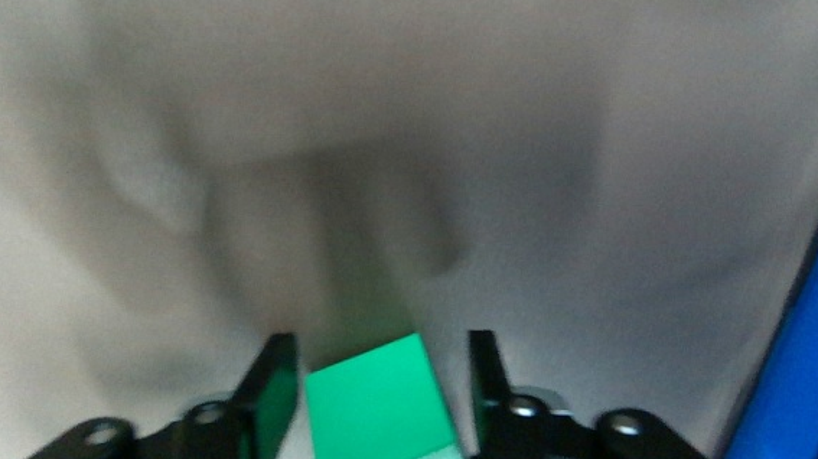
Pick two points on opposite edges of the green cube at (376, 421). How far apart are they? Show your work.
Real size ~ 3.6 cm
Edges: (312, 431), (447, 412)
Size in the image = sqrt((447 - 312)**2 + (431 - 412)**2) = 136 px
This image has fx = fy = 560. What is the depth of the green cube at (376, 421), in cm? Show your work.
Depth = focal length * real size / size in the image = 560 * 3.6 / 136 = 14.8 cm
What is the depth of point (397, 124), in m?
0.14
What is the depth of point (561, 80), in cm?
14.3
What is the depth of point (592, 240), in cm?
17.2
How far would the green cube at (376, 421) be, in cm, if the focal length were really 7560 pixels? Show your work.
Depth = focal length * real size / size in the image = 7560 * 3.6 / 136 = 200.1 cm
